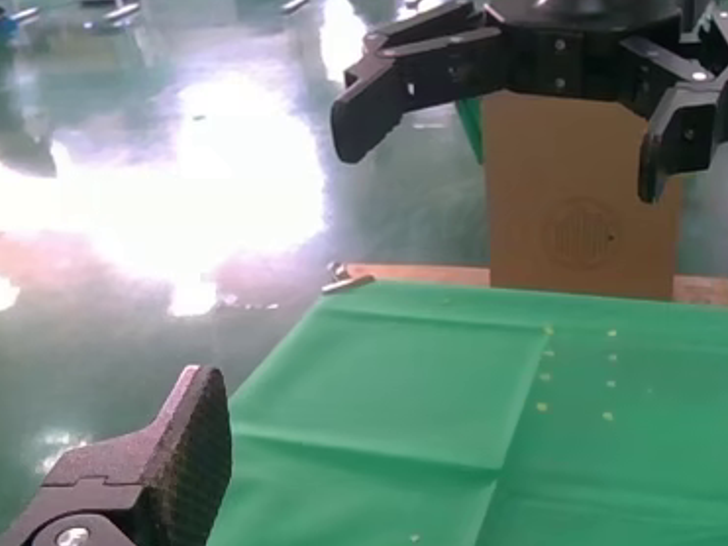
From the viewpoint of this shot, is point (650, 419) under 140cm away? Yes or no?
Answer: Yes
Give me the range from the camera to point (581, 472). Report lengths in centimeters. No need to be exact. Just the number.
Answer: 83
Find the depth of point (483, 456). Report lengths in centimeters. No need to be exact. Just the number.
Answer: 85
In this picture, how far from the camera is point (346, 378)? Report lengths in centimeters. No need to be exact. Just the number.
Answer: 98
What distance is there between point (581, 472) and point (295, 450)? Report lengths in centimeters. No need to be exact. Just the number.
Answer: 29
